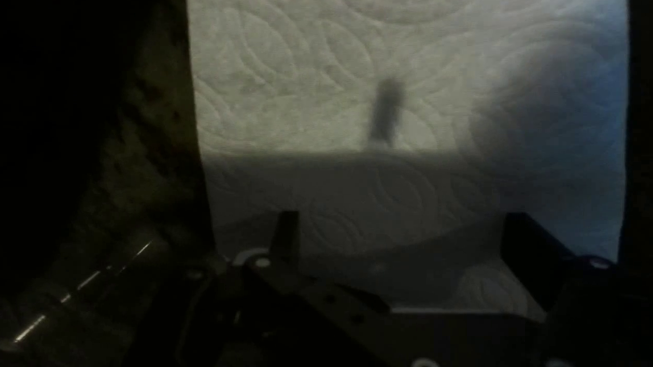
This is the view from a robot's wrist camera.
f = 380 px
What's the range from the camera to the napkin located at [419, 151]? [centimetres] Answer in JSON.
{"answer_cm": 15}
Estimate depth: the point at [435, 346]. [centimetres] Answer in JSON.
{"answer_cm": 8}
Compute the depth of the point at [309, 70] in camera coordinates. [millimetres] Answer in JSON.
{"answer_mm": 148}
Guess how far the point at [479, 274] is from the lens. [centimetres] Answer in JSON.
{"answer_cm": 17}
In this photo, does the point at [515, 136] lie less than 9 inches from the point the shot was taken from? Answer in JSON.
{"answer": true}
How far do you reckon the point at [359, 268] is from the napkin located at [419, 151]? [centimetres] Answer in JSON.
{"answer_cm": 6}
